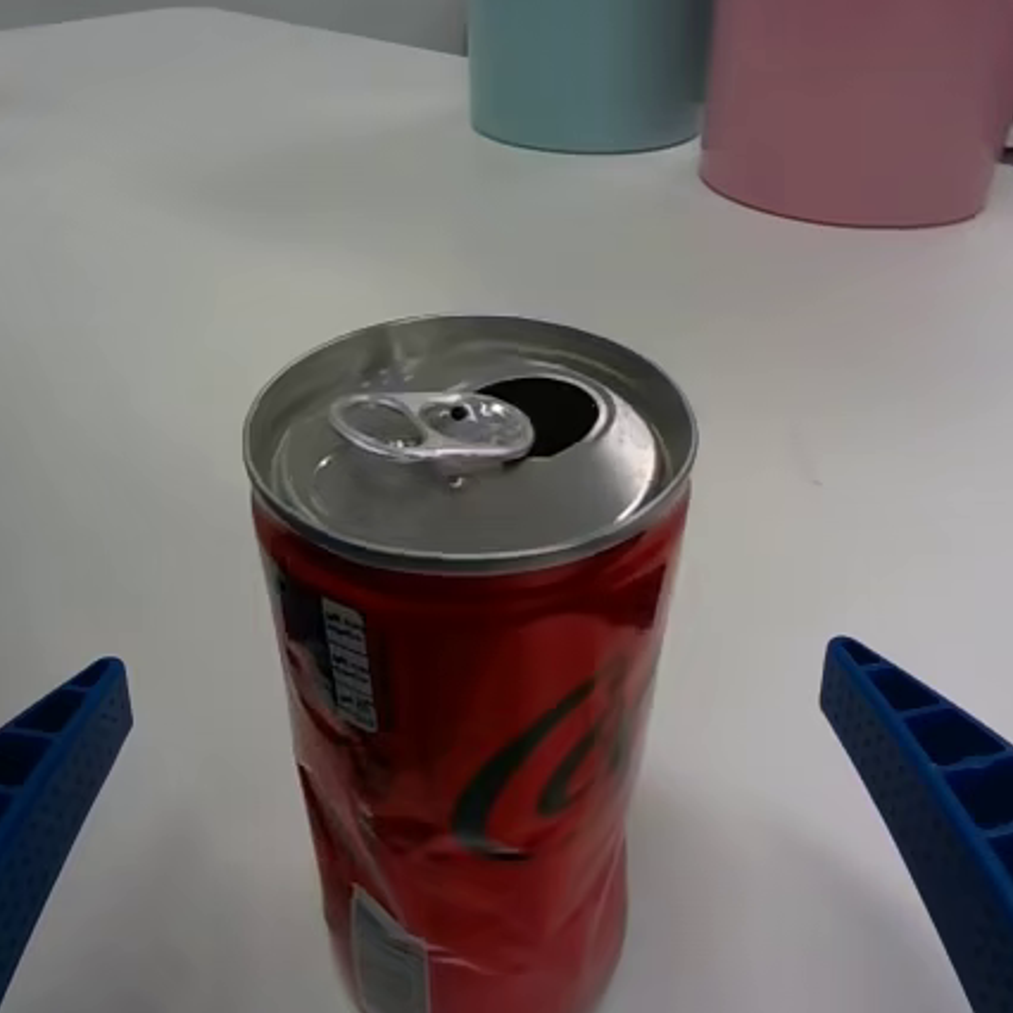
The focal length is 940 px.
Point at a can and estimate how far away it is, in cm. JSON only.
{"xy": [469, 581], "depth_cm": 9.0}
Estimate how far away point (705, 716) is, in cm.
20.0
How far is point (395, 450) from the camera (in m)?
0.104
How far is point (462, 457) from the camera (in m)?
0.105
